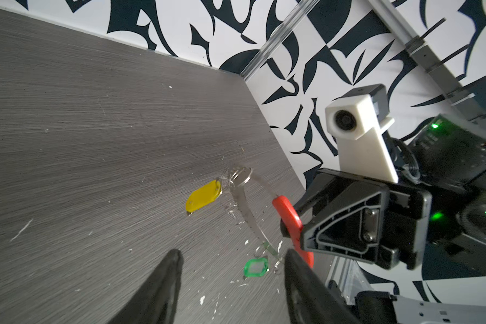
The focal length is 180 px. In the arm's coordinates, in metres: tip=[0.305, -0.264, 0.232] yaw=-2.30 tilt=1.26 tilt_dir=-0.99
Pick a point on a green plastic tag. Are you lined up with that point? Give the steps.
Green plastic tag: at (255, 267)
Going straight down, the gripper lands at: (119, 297)
Error right in the image ≈ 0.240 m
Error up in the image ≈ 0.056 m
Image right, in the arm's axes = (cos(yaw), sin(yaw)) = (cos(-2.30), sin(-2.30)) = (-0.666, -0.746)
Image up, in the arm's axes = (-sin(yaw), cos(yaw)) = (0.746, -0.666)
Move = error right · image right + error up · image up = 0.240 · (-0.666, -0.746) + 0.056 · (0.746, -0.666) = (-0.118, -0.216) m
Goal = tip + move = (0.305, -0.264) + (-0.118, -0.216) = (0.187, -0.480) m
Distance to move = √((-0.118)² + (-0.216)²) = 0.246 m
Lined up (within 0.02 m)? 0.246 ≥ 0.02, so no
